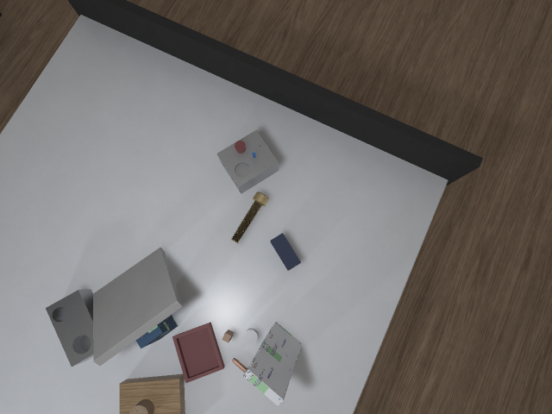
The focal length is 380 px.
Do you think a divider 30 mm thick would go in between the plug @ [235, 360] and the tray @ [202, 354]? no
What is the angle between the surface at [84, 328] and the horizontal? 0°
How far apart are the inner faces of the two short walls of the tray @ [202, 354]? 78 mm
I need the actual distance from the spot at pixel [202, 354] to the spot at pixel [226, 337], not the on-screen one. 79 mm
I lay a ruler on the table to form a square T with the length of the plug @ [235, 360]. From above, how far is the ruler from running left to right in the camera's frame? 52°
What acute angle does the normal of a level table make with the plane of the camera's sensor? 78°
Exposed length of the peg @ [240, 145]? 15 mm
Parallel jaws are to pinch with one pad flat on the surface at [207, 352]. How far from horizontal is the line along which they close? 90°
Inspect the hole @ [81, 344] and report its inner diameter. 34 mm
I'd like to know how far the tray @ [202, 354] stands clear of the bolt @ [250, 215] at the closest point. 166 mm
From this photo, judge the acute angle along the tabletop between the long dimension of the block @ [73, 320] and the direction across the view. 60°
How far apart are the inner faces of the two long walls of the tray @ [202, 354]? 63 mm
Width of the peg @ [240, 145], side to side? 22 mm
